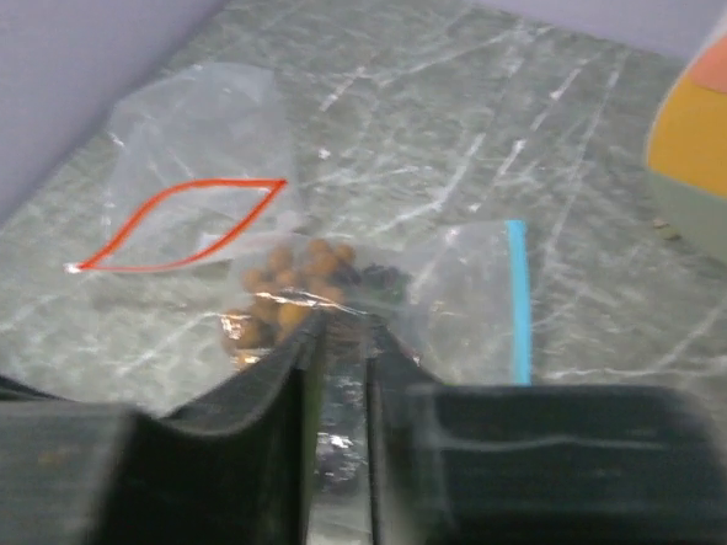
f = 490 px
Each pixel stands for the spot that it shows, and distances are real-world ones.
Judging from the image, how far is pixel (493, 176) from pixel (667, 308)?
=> Straight line: 18.9 centimetres.
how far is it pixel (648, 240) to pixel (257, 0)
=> Approximately 60.8 centimetres.
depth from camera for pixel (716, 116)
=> The camera is 27.1 centimetres from pixel (716, 116).
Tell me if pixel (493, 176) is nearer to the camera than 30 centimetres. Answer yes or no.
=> no
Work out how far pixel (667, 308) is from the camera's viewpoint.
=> I'd say 38.3 centimetres.
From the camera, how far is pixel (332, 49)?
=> It's roughly 60.3 centimetres from the lens.
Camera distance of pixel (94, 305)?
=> Roughly 52.4 centimetres from the viewpoint.
